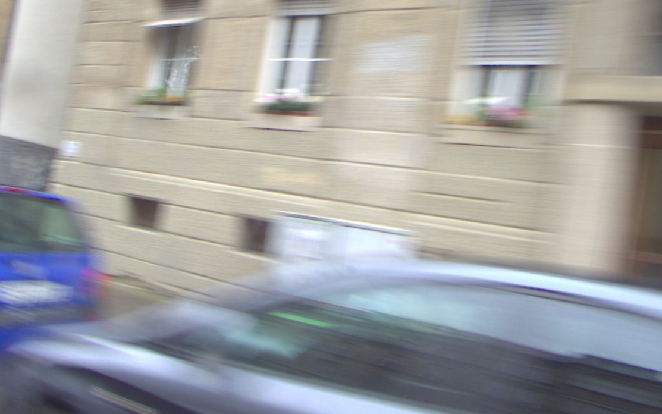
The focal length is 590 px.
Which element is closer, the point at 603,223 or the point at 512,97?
the point at 603,223

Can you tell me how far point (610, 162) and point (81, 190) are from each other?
749cm

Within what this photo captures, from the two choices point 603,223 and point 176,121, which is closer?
point 603,223

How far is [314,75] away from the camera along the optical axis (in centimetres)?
814

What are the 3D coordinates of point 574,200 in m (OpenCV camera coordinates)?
(2.30, -0.05, 5.68)

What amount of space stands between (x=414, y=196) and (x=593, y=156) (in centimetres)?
181

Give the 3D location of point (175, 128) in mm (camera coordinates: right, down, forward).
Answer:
(-2261, -1087, 8418)

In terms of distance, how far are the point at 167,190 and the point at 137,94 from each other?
1.63 meters

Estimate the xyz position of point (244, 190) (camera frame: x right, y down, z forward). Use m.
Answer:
(-1.13, -0.20, 7.65)

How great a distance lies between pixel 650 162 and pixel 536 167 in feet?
3.43

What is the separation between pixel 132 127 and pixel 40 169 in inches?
195

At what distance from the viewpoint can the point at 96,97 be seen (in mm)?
9216

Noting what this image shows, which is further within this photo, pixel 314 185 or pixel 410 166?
pixel 314 185

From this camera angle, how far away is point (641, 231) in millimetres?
5836

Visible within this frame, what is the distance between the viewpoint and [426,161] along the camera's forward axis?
656cm

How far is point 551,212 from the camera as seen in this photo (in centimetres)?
589

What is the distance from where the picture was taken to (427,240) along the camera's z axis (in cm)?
641

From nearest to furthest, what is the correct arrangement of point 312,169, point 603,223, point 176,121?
point 603,223
point 312,169
point 176,121

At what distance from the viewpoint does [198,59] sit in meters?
8.36

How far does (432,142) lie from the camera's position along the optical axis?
6.56 metres

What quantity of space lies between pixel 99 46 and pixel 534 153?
6953 mm

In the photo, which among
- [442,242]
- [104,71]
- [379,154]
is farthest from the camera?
[104,71]

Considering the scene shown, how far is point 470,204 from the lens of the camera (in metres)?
6.26
